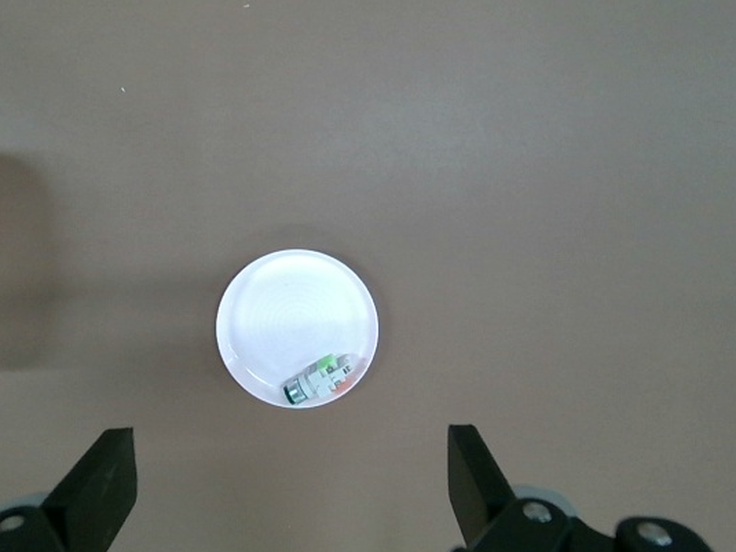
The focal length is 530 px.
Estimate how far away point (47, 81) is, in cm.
59.4
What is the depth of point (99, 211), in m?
0.609
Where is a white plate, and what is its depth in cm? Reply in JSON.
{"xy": [297, 309], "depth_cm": 61.5}
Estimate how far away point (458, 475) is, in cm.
13.9
